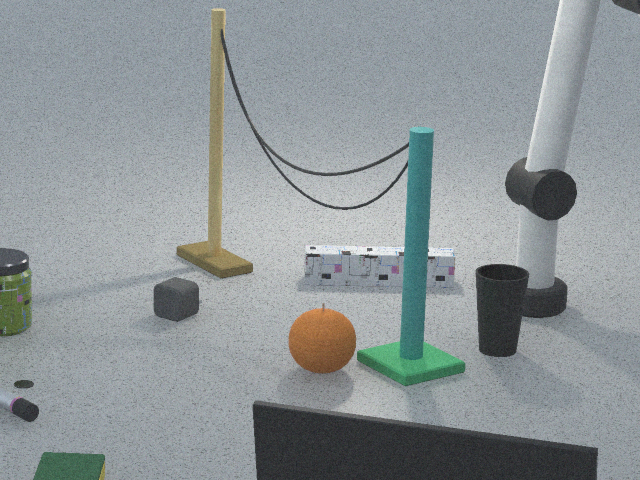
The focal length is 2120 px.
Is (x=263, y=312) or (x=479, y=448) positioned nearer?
(x=479, y=448)

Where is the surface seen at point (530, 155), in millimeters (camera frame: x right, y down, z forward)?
(270, -109, 2727)

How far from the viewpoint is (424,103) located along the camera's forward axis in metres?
3.823

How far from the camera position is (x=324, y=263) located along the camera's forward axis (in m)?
2.846

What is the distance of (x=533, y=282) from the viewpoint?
9.058 feet

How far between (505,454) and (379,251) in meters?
0.995

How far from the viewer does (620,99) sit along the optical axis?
389.7cm

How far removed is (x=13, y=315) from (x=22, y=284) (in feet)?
0.132

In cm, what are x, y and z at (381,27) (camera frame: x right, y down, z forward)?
(12.8, -44.3, 442.6)

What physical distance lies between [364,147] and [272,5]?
114.9cm

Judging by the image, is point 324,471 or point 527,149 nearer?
point 324,471

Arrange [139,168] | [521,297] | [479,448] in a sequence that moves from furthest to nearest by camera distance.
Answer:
[139,168], [521,297], [479,448]

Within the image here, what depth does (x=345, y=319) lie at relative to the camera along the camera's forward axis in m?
2.536

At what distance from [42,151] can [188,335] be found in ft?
2.870

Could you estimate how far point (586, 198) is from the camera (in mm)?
3285

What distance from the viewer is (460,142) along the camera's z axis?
3576 millimetres

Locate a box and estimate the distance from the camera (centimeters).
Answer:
(372, 266), 285.0 centimeters

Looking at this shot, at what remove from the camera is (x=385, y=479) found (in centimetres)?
193.5
